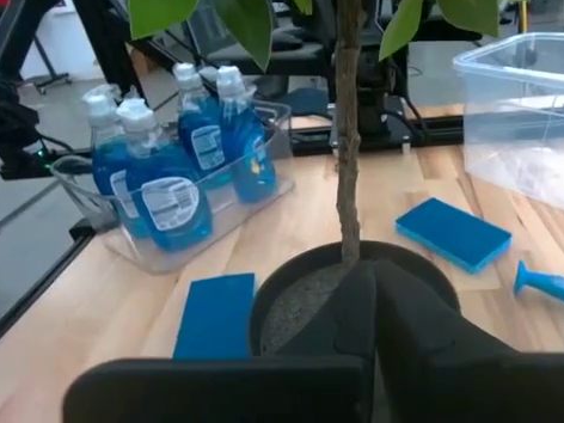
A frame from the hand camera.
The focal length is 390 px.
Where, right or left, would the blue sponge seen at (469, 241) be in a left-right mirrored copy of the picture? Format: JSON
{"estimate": "left"}

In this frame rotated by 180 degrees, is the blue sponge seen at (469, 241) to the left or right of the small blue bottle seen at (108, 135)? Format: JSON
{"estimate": "left"}

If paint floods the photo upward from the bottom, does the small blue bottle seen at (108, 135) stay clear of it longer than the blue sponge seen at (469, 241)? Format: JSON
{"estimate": "yes"}

